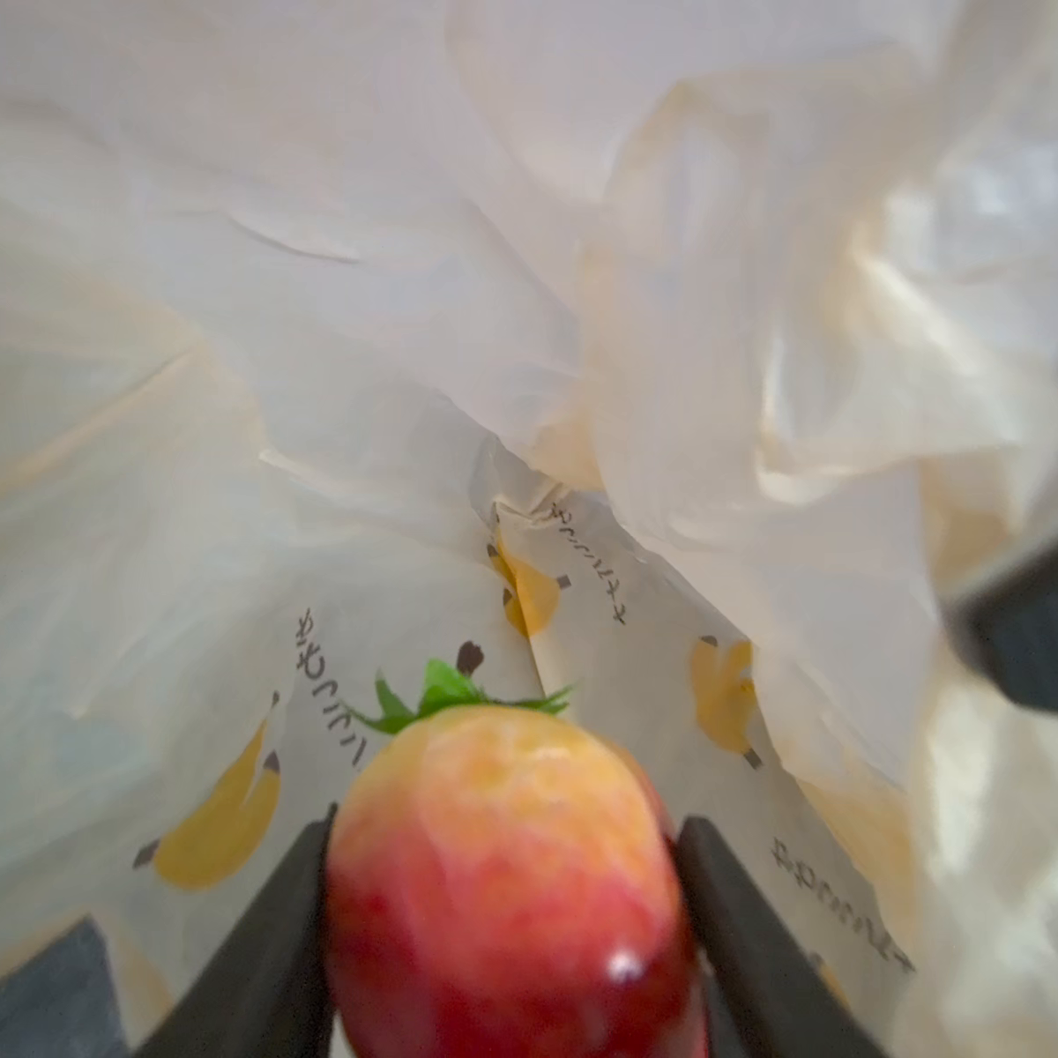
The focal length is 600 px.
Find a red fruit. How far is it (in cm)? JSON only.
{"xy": [512, 942], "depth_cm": 6.8}
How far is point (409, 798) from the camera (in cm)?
7.6
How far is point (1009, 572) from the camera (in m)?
0.08
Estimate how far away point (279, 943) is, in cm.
6.9
